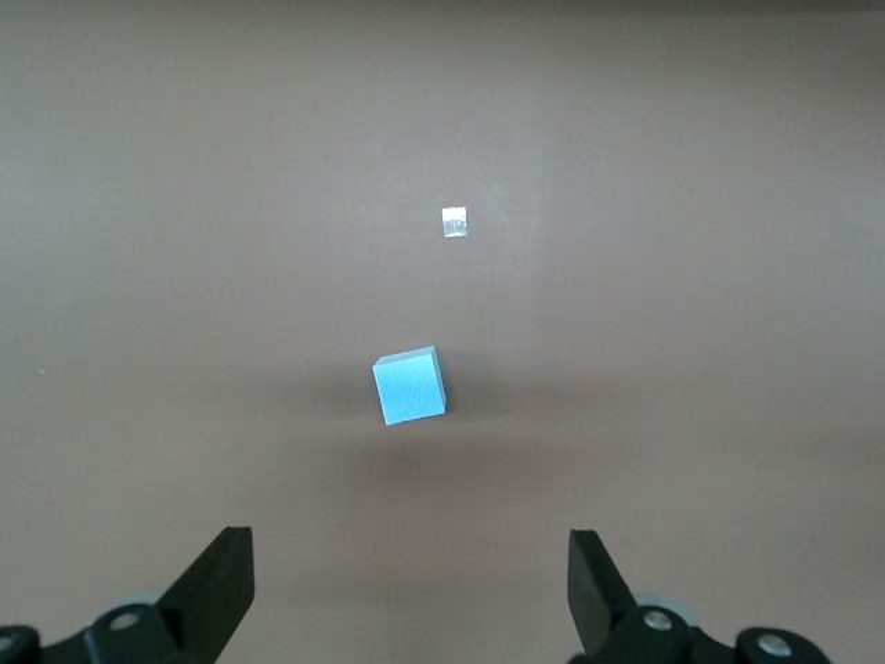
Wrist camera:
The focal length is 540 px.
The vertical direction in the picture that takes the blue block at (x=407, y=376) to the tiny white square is up.
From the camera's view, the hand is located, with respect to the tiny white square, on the left.
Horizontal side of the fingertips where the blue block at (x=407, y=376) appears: left
